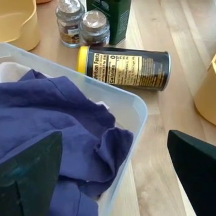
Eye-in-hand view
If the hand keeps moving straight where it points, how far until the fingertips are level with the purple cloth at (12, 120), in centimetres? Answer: Still 6.0cm.
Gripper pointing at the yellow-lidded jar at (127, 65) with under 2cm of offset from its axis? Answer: No.
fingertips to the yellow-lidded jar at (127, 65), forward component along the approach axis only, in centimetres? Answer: Around 13.5cm to go.
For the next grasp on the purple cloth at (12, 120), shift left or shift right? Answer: It's left for the purple cloth at (12, 120).
